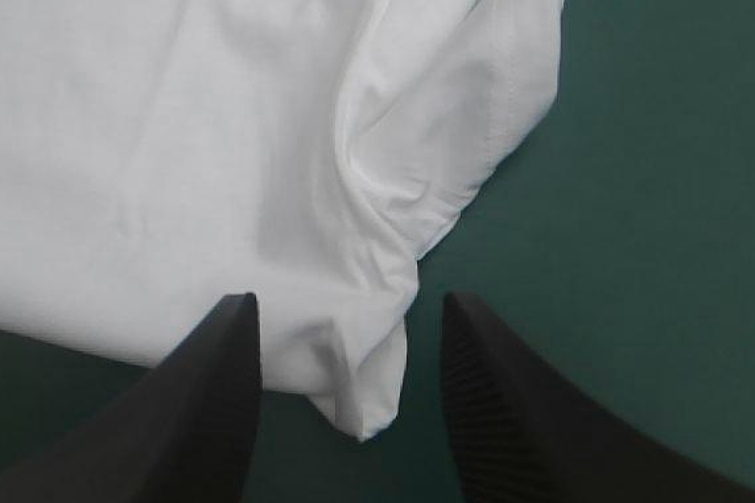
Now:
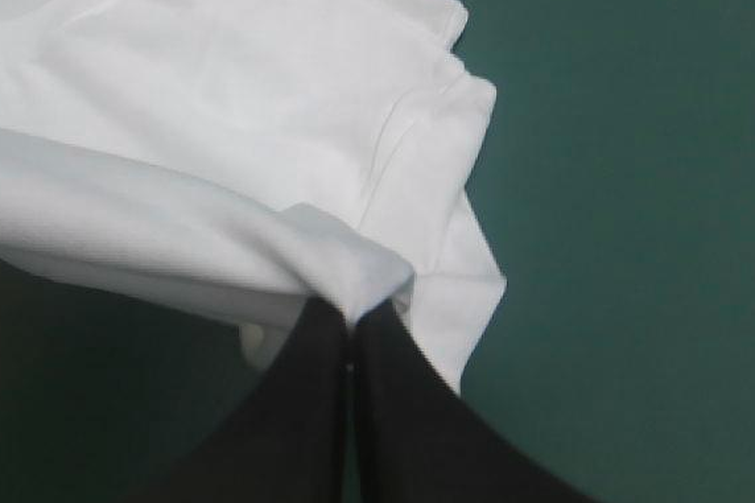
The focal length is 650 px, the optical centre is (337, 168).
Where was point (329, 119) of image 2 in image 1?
out of view
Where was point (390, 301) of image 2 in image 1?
on the gripper
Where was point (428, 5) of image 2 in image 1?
out of view
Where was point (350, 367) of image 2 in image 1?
on the gripper
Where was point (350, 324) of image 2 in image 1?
on the gripper
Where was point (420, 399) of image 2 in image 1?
on the gripper
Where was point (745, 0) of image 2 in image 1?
out of view
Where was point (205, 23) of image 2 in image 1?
out of view
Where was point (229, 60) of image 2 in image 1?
out of view
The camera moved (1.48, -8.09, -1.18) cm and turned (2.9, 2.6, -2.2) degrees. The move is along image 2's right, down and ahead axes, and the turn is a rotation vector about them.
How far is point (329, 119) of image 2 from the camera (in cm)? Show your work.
Same point in image 1: out of view, so can't triangulate
Estimated depth ~ 28.0 cm
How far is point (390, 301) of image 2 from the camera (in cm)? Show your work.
Same point in image 1: it moves with the camera, so can't triangulate
Estimated depth ~ 11.6 cm
